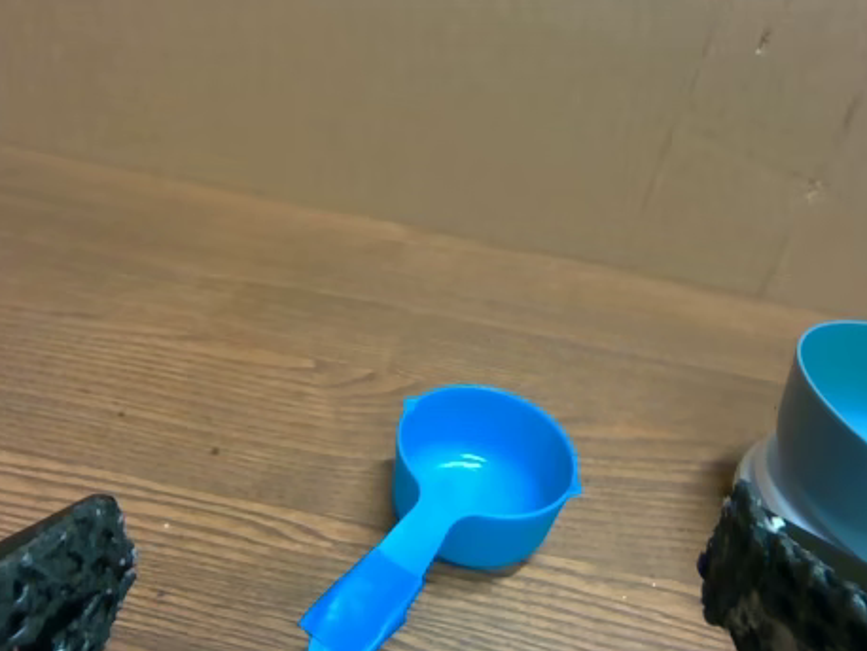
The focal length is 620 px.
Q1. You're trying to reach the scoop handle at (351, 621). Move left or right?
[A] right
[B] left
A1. B

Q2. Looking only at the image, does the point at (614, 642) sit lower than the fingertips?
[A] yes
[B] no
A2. A

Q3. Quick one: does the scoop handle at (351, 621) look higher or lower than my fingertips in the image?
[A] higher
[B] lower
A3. B

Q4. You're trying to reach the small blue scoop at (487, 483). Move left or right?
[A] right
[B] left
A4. A

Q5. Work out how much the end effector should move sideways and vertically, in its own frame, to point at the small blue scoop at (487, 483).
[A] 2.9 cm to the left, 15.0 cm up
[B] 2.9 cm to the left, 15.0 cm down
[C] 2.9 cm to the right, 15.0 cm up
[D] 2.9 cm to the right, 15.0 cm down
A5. D

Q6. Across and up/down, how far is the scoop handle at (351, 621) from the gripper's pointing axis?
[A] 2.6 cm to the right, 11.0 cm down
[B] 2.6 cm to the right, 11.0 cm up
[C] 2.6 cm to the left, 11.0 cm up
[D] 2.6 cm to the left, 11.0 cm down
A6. D

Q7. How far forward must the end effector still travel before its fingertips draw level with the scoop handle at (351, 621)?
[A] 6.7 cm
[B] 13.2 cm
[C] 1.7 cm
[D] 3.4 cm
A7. A

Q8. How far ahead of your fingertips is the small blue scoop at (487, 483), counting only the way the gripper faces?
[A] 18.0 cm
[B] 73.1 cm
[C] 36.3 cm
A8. A

